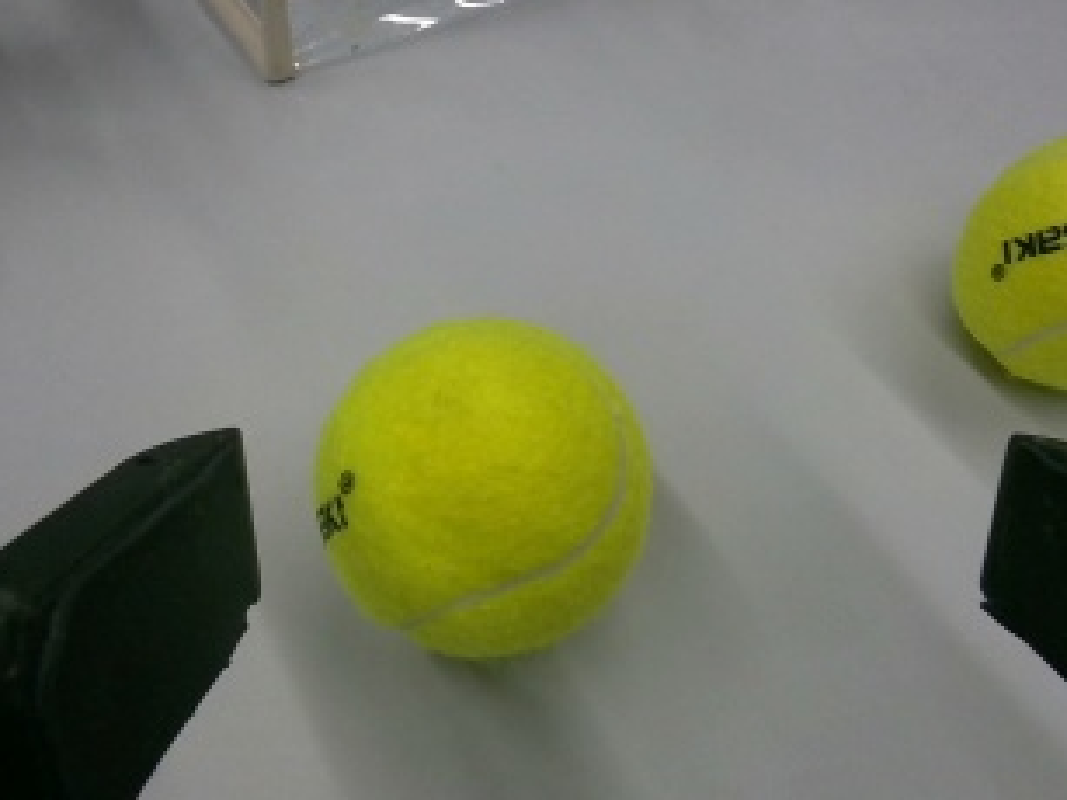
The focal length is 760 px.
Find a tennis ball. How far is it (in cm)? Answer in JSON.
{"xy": [481, 460], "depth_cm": 12.0}
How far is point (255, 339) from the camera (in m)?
0.209
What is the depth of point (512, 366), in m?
0.129
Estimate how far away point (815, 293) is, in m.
0.227
